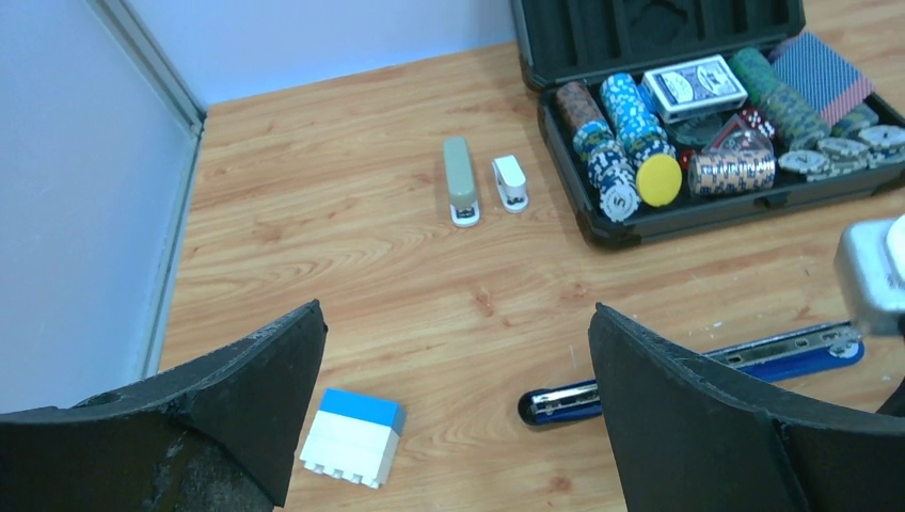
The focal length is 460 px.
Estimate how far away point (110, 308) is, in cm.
47.6
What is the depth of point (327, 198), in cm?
54.0
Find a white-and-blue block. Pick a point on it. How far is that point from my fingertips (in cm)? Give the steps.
Where the fingertips would meet: pixel (456, 314), depth ≈ 14.9 cm
White-and-blue block: pixel (360, 421), depth ≈ 35.9 cm
Forward = object depth - fingertip depth = 35.9 - 14.9 = 21.0 cm
Right of the fingertips ≈ -7.7 cm
Down from the fingertips ≈ 10.9 cm
Total distance = √(forward² + right² + down²) = √(21.0² + (-7.7)² + 10.9²) = 24.9 cm
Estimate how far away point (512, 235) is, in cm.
48.3
